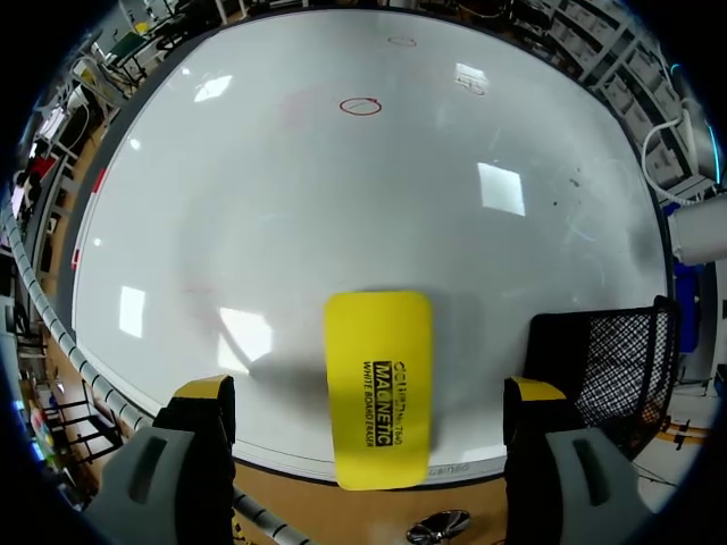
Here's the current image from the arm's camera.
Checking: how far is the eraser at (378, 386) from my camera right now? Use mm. 102 mm
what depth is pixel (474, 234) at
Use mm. 143 mm
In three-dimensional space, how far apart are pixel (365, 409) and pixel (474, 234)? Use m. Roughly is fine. 0.12 m
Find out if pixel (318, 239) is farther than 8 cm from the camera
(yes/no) yes
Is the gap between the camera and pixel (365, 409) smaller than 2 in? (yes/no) no
